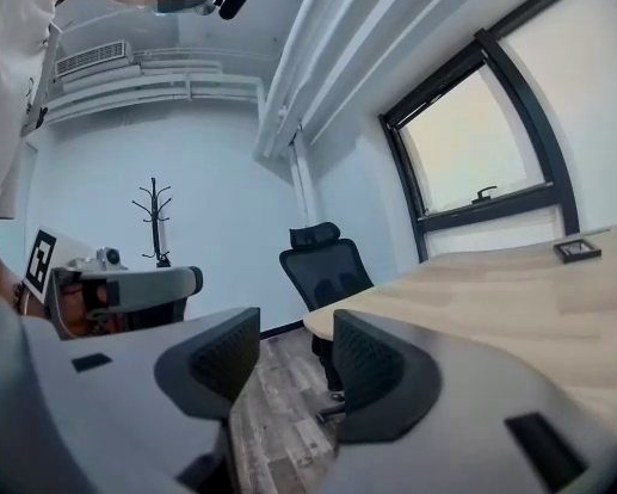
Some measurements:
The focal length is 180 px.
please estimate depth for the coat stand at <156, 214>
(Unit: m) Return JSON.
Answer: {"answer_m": 1.27}
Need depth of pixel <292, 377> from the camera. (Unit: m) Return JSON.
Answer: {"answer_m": 1.19}
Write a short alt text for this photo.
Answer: A wide-angle view past two gripper jaws into a white-walled office with a desk and a chair.
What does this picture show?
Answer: It shows a small room with a light wooden table, a black mesh chair, a coat stand, a dark-framed window and white pipes overhead, seen from behind a gripper.
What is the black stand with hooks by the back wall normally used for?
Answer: It is normally used for hanging up coats, hats and bags.
